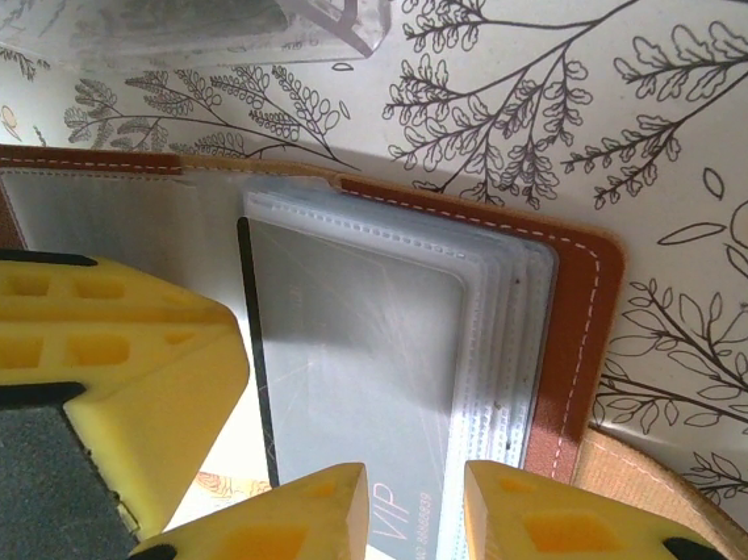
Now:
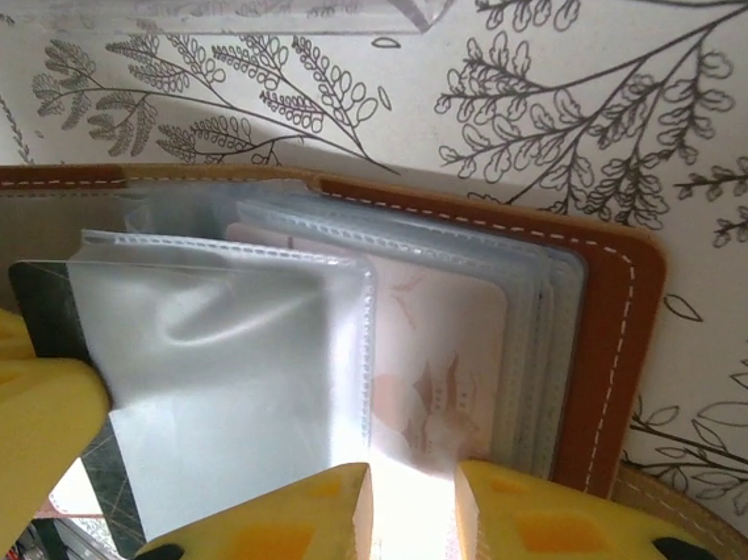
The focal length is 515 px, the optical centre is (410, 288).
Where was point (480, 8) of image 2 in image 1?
[408, 37]
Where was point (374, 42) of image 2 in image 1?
[333, 67]
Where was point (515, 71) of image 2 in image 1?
[438, 83]
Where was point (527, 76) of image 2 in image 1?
[447, 86]
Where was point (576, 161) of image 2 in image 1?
[489, 149]
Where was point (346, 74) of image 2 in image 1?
[314, 93]
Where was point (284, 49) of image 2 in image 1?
[266, 76]
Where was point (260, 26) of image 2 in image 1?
[247, 59]
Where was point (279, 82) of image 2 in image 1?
[263, 102]
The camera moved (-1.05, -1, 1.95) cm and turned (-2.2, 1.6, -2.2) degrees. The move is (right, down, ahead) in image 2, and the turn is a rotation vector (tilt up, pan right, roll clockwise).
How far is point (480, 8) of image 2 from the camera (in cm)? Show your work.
In image 1: (408, 37)
Lens distortion: small
Corrected for the turn = (408, 37) rotated by (2.2, -1.6, 2.2) degrees = (404, 12)
Parallax in x = 404 - 480 = -76 px
Pixels from centre = 404 - 410 = -6 px
Depth = (focal length * move right - pixels from centre * move ahead) / parallax = (515 * (-1.05) - (-6) * 1.95) / (-76) = (-540.75 - (-11.7)) / (-76) = -529.05 / (-76) = 7.0 cm
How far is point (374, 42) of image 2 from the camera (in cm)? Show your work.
In image 1: (333, 67)
Lens distortion: small
Corrected for the turn = (333, 67) rotated by (2.2, -1.6, 2.2) degrees = (326, 39)
Parallax in x = 326 - 374 = -48 px
Pixels from centre = 326 - 410 = -84 px
Depth = (focal length * move right - pixels from centre * move ahead) / parallax = (515 * (-1.05) - (-84) * 1.95) / (-48) = (-540.75 - (-163.8)) / (-48) = -376.95 / (-48) = 7.9 cm
